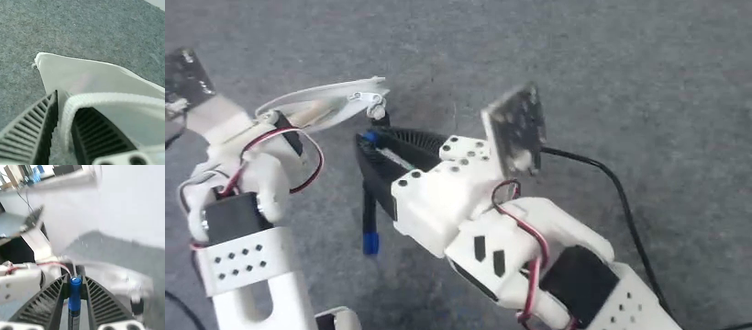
Of the surface at (133, 4) and the surface at (117, 44), the one nearer the lens is the surface at (117, 44).
In this image, the depth of the surface at (41, 24) is roughly 32.5cm.
The surface at (95, 132) has a depth from the camera of 10.1cm.
The camera sees the surface at (110, 7) at a depth of 38.2cm.
